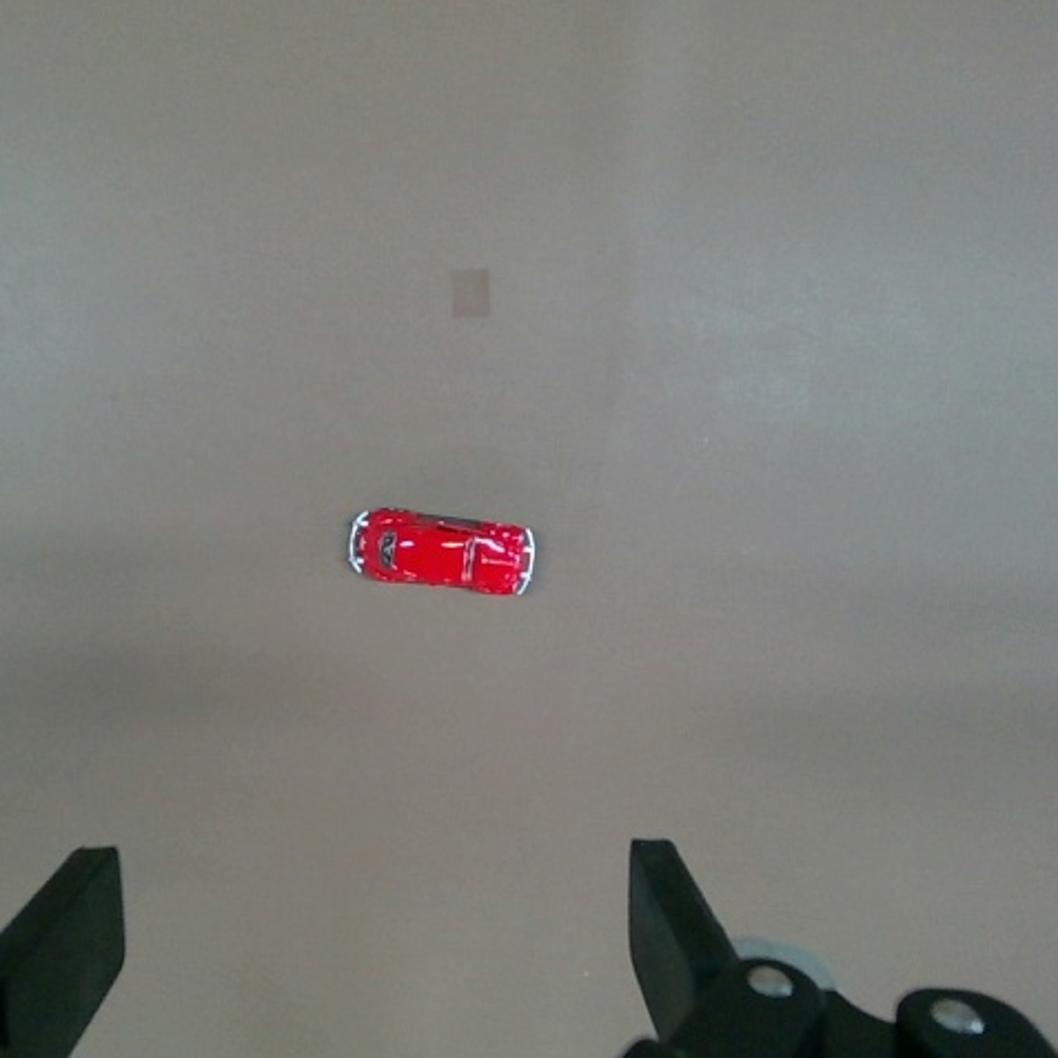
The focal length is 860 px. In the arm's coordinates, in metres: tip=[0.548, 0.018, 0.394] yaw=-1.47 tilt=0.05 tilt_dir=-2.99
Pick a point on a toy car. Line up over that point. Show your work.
Toy car: at (395, 546)
Going straight down, the gripper lands at: (417, 552)
Offset right in the picture ≈ -0.013 m
Offset up in the picture ≈ 0.004 m
Picture right, in the arm's axes = (cos(yaw), sin(yaw)) = (cos(-1.47), sin(-1.47)) = (0.101, -0.995)
Picture up, in the arm's axes = (-sin(yaw), cos(yaw)) = (0.995, 0.101)
Move = offset right · picture right + offset up · picture up = -0.013 · (0.101, -0.995) + 0.004 · (0.995, 0.101) = (0.003, 0.013) m
New position = tip + move = (0.548, 0.018) + (0.003, 0.013) = (0.551, 0.031) m
Length of the move = √(0.003² + 0.013²) = 0.013 m
Lined up before moving (within 0.02 m)? 0.013 < 0.02, so yes
